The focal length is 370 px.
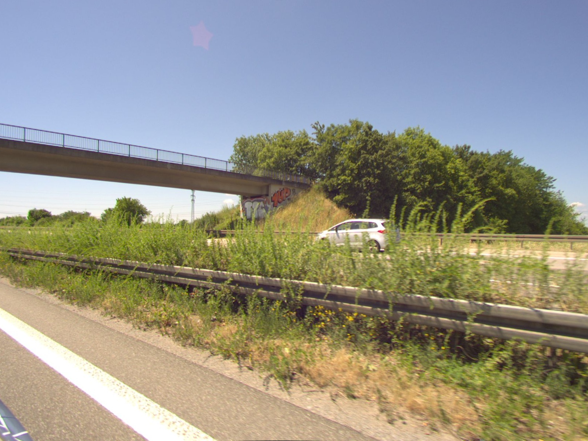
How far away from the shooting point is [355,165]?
38.7 m

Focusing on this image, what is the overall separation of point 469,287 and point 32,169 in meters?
32.0

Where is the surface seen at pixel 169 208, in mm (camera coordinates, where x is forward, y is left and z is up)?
(7004, 2397, 223)

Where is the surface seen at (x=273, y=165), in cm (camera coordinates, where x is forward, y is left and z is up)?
(5522, 303, 807)

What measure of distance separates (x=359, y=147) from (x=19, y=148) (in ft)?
96.6

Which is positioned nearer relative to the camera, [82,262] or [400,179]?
[82,262]

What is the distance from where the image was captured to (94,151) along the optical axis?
2815 cm

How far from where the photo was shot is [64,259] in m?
9.49

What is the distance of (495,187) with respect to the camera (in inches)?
2315

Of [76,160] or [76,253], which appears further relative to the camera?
[76,160]

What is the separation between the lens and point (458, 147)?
200 feet

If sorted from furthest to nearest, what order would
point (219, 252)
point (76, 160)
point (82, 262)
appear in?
1. point (76, 160)
2. point (82, 262)
3. point (219, 252)

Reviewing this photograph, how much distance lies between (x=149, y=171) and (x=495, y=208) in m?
51.9

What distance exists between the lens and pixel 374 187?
38035 millimetres

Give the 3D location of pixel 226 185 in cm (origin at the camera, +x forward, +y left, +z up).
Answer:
(3884, 716, 365)

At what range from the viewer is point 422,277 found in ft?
12.9

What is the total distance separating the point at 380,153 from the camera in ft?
123

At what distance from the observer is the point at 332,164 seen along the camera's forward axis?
40.8m

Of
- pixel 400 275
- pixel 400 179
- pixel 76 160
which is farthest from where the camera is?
pixel 400 179

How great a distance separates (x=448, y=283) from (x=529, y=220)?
258ft

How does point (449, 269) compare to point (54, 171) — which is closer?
point (449, 269)

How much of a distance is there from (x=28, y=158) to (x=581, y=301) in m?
32.6

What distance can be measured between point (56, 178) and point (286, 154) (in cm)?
3054
